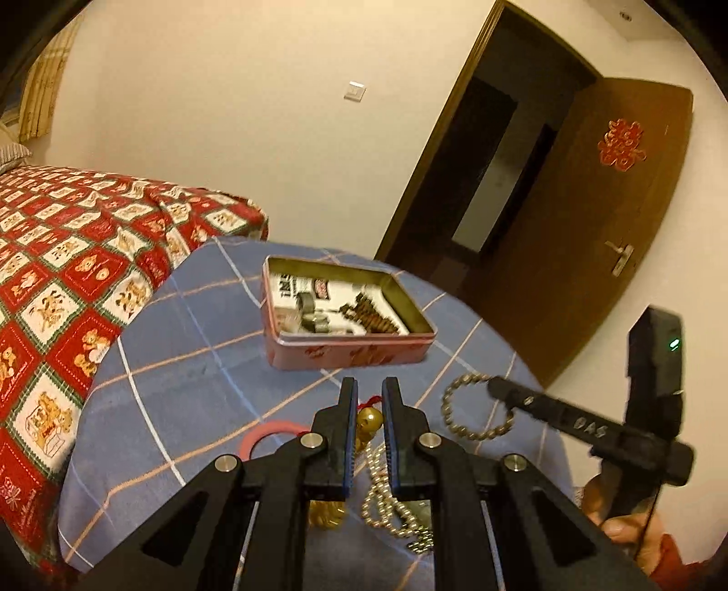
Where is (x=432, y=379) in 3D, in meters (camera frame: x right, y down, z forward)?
(0.084, 0.085, 0.345)

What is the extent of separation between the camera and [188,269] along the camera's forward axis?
312 mm

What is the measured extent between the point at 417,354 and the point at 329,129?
1.316 m

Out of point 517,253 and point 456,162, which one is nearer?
point 517,253

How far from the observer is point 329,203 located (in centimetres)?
142.4

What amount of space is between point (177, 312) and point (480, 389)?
0.397m

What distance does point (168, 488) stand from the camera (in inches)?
5.07

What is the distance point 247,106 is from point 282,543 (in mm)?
1644

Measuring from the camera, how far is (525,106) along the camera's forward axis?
2.185 meters

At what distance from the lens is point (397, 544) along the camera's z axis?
163mm

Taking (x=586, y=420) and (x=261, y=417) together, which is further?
(x=261, y=417)

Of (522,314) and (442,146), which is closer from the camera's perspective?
(522,314)

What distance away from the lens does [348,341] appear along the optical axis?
0.284 m

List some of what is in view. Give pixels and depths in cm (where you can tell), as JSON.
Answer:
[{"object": "red patterned cover", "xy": [68, 273]}, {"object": "pink bangle", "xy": [267, 430]}, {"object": "open pink tin", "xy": [346, 353], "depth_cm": 29.1}, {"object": "pearl string", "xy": [382, 500]}, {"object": "gold bead string", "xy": [369, 421]}, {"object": "brown door", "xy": [592, 218], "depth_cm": 96.4}]

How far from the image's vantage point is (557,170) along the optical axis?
125.0 centimetres

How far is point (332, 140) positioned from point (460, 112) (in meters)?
2.102

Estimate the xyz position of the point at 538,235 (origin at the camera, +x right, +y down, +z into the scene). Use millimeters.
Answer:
(1010, -458, 1385)

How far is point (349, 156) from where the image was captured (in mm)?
1276
